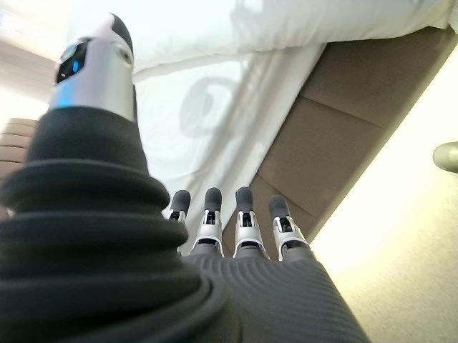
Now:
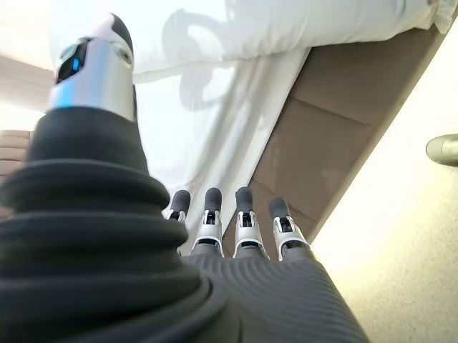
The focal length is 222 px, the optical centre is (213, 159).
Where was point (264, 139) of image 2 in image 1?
[271, 135]
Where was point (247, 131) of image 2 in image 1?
[256, 125]
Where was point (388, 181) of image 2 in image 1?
[392, 185]
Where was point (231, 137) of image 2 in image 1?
[239, 130]
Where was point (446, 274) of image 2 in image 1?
[446, 280]
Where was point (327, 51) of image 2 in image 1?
[340, 50]
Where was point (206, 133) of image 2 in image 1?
[215, 123]
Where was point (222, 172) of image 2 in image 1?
[228, 165]
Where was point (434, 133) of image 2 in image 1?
[442, 141]
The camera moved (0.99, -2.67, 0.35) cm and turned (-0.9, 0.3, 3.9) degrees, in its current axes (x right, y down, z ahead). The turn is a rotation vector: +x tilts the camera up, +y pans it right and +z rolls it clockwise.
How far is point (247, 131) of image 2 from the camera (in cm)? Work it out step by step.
Same point in image 1: (256, 125)
Lens distortion: small
With the camera's turn undone = (256, 125) rotated by (0.9, -0.3, -3.9) degrees = (252, 119)
Parallax in y = 119 - 131 = -12 px
Pixels from centre = 119 - 159 = -40 px
Depth = (focal length * move down - pixels from centre * move ahead) / parallax = (222 * (-2.67) - (-40) * 0.35) / (-12) = (-592.74 - (-14)) / (-12) = -578.74 / (-12) = 48.2 cm
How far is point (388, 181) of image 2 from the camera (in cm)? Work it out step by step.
Same point in image 1: (392, 185)
Lens distortion: too large to triangulate
Depth by eye ≈ 51.4 cm
